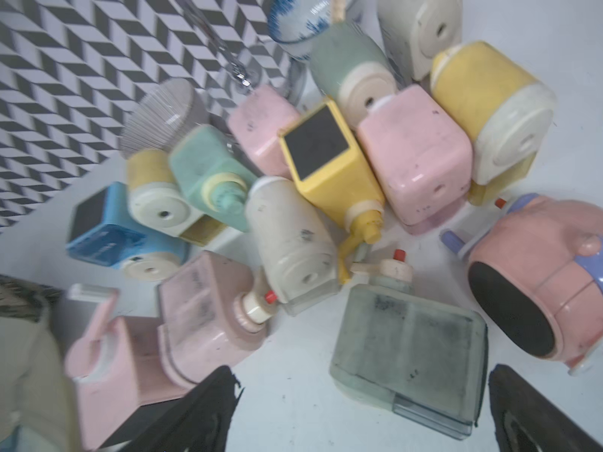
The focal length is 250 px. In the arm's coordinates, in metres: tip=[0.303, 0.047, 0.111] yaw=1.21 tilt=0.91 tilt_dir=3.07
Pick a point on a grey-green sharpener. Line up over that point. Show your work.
Grey-green sharpener: pixel (407, 352)
Where the gripper would land: (377, 365)
Error right in the picture ≈ 0.016 m
Error up in the picture ≈ 0.005 m
Picture right, in the arm's axes = (cos(yaw), sin(yaw)) = (cos(1.21), sin(1.21)) = (0.353, 0.936)
Picture up, in the arm's axes = (-sin(yaw), cos(yaw)) = (-0.936, 0.353)
Move = error right · picture right + error up · picture up = 0.016 · (0.353, 0.936) + 0.005 · (-0.936, 0.353) = (0.001, 0.017) m
Target = tip + move = (0.303, 0.047) + (0.001, 0.017) = (0.304, 0.064) m
Length of the move = √(0.001² + 0.017²) = 0.017 m
Lined up already (within 0.02 m)? 0.017 < 0.02, so yes
